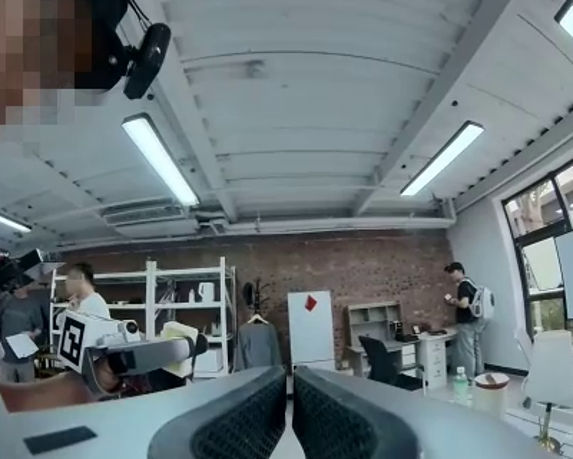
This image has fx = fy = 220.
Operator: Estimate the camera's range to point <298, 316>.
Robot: About 244.0 cm.
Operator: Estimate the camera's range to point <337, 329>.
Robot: About 296.3 cm.
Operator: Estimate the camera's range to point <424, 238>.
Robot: About 352.3 cm.
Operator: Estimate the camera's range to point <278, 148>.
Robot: About 222.5 cm.
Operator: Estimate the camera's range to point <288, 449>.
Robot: About 144.4 cm.
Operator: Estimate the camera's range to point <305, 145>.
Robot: About 220.7 cm.
